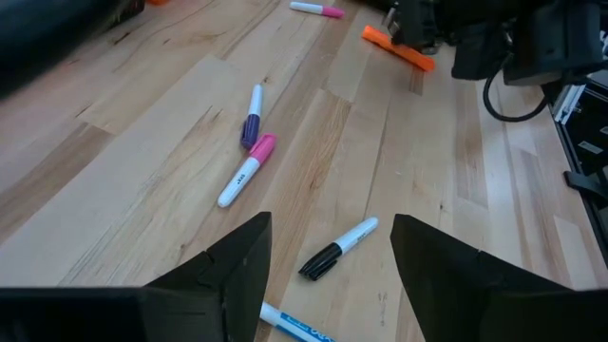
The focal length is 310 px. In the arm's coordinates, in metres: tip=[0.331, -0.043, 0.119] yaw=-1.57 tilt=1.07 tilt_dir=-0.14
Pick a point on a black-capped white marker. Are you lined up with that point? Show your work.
Black-capped white marker: at (338, 249)
Spot straight below the gripper: (275, 319)
Gap right in the picture ≈ 0.045 m
Gap up in the picture ≈ 0.053 m
Picture right, in the arm's axes = (cos(yaw), sin(yaw)) = (cos(-1.57), sin(-1.57)) = (0.001, -1.000)
Picture up, in the arm's axes = (-sin(yaw), cos(yaw)) = (1.000, 0.001)
Move = gap right × picture right + gap up × picture up = 0.045 × (0.001, -1.000) + 0.053 × (1.000, 0.001) = (0.053, -0.045) m
Target = tip + move = (0.331, -0.043) + (0.053, -0.045) = (0.384, -0.088) m
Length of the move = √(0.053² + (-0.045)²) = 0.070 m
Lined up (within 0.02 m)? 0.070 ≥ 0.02, so no
